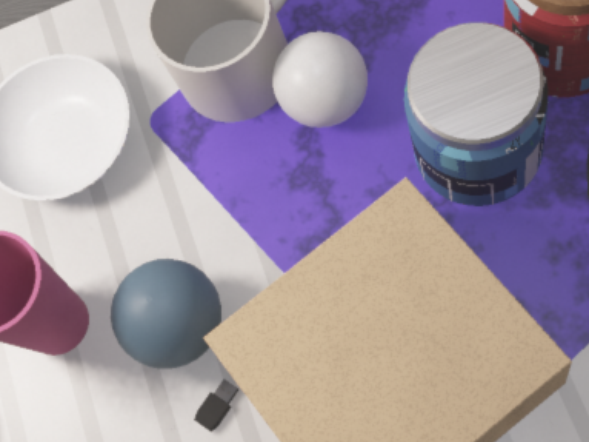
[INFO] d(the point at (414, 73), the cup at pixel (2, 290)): 31.1 centimeters
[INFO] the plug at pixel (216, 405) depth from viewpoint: 69.5 centimeters
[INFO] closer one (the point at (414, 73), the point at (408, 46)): the point at (414, 73)
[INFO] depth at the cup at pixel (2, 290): 70.8 centimeters
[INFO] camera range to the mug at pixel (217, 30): 79.3 centimeters
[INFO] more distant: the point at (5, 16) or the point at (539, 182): the point at (5, 16)
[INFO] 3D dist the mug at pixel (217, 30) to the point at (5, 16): 50.7 centimeters
